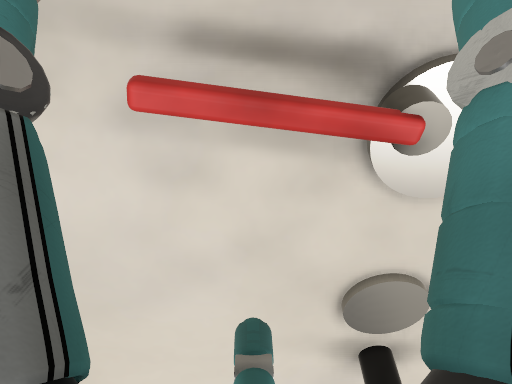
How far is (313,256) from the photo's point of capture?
29.9 cm

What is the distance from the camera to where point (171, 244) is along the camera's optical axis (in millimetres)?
288

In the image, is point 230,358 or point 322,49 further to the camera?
point 230,358

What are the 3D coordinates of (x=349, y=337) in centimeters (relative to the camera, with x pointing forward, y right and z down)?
(36.6, 8.5, 13.2)

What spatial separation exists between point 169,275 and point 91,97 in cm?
14.8

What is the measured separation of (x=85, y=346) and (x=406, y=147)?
0.562 ft

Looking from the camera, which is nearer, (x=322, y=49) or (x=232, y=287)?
(x=322, y=49)

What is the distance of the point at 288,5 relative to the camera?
19.2cm

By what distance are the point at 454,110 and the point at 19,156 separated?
221 mm

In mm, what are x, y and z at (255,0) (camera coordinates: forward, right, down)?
(190, 0, -91)

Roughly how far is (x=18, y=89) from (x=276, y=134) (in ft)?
0.60

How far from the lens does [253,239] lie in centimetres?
28.7

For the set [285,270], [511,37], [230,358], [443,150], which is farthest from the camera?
[230,358]

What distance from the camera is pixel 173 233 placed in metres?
0.28

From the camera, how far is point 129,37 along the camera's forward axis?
19.9cm

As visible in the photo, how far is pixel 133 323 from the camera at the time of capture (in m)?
0.34

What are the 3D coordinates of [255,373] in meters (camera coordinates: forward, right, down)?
(0.165, 0.000, 0.075)

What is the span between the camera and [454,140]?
61 mm

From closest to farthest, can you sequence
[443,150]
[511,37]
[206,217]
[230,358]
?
[511,37] < [443,150] < [206,217] < [230,358]

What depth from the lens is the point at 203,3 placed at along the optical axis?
19.1 centimetres

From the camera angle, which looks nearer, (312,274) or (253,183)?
(253,183)

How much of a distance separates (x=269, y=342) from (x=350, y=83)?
139mm
